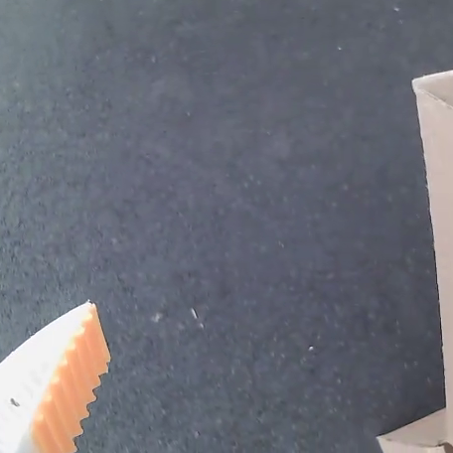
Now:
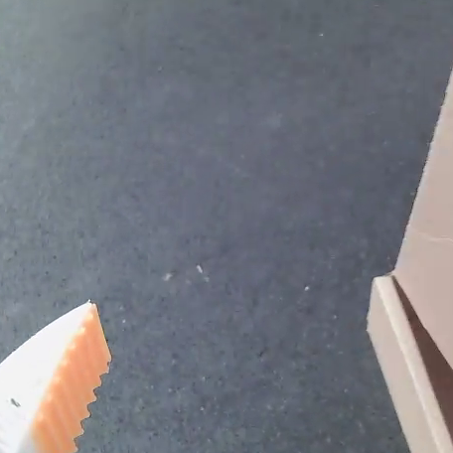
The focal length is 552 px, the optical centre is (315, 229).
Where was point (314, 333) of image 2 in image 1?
[316, 394]
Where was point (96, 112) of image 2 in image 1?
[78, 103]
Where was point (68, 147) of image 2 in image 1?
[42, 142]
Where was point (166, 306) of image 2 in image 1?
[155, 351]
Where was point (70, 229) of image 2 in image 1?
[43, 245]
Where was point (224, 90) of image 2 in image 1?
[227, 98]
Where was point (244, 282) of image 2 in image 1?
[244, 333]
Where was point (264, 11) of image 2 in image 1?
[278, 7]
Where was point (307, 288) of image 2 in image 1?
[312, 348]
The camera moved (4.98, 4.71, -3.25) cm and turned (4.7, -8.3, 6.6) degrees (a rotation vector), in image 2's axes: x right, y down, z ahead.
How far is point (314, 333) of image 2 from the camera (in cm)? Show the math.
In image 1: (316, 394)
Lens distortion: too large to triangulate
Estimated depth ~ 28.8 cm
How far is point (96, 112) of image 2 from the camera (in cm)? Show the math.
In image 1: (78, 103)
Lens distortion: too large to triangulate
Estimated depth ~ 36.3 cm
